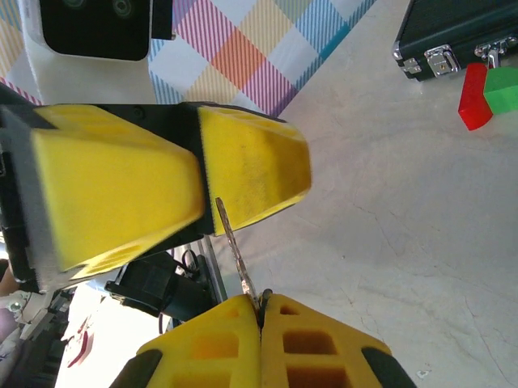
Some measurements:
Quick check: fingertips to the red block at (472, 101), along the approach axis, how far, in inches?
9.8 inches
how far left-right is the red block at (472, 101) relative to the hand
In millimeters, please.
209 millimeters right
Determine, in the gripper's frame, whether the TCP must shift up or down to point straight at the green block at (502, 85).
up
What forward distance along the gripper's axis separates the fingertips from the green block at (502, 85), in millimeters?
239 millimeters
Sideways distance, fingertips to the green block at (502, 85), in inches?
8.9 inches right
